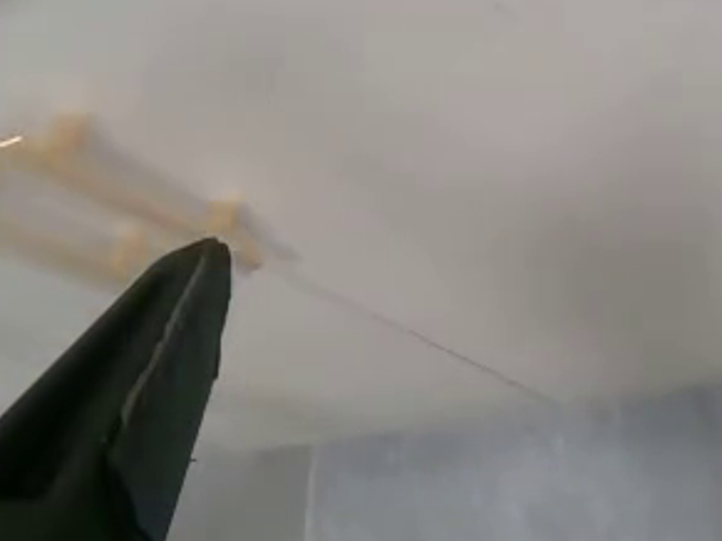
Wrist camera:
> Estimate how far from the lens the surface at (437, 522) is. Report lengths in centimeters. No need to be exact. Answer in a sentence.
Along the camera's viewing axis, the surface at (437, 522) is 99 centimeters out.
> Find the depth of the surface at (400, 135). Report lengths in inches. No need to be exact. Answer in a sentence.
From where the picture was taken, the surface at (400, 135) is about 15 inches away.
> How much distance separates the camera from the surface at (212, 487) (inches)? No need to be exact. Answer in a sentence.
From the lens, the surface at (212, 487) is about 40 inches away.
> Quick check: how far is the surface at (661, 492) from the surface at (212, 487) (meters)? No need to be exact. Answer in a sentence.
The distance from the surface at (661, 492) to the surface at (212, 487) is 0.52 meters.
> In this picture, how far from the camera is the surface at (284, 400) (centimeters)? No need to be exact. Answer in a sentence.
The surface at (284, 400) is at a depth of 79 centimeters.
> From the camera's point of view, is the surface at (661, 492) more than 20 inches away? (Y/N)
Y
